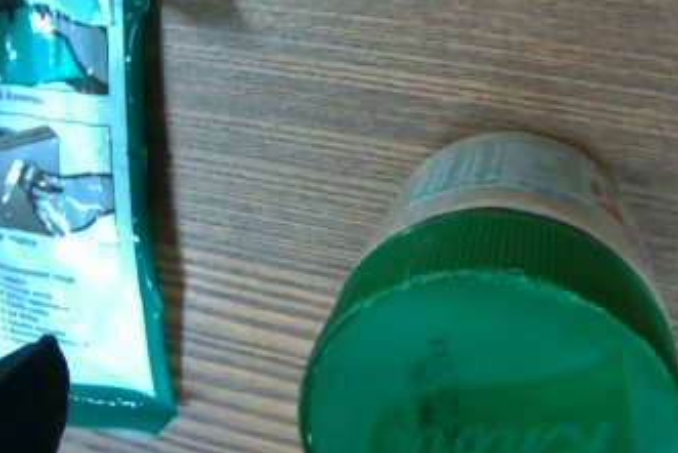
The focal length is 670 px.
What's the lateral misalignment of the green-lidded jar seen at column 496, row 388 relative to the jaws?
Right by 1.7 centimeters.

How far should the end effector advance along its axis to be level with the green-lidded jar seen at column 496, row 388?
0.7 centimeters.

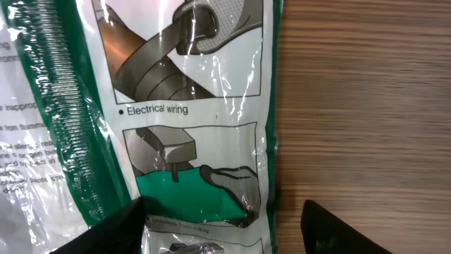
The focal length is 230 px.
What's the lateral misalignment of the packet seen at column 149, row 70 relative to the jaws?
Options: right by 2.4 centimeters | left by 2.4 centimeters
left by 2.4 centimeters

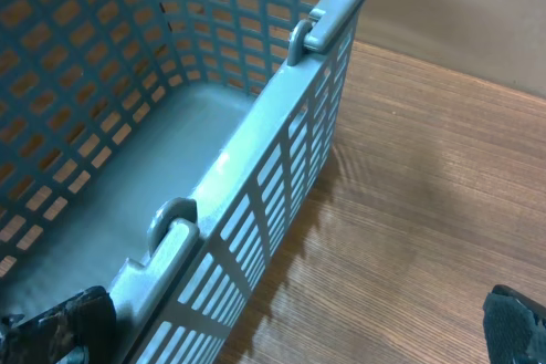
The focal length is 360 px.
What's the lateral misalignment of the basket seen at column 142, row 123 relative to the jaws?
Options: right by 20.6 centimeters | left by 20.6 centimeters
left by 20.6 centimeters

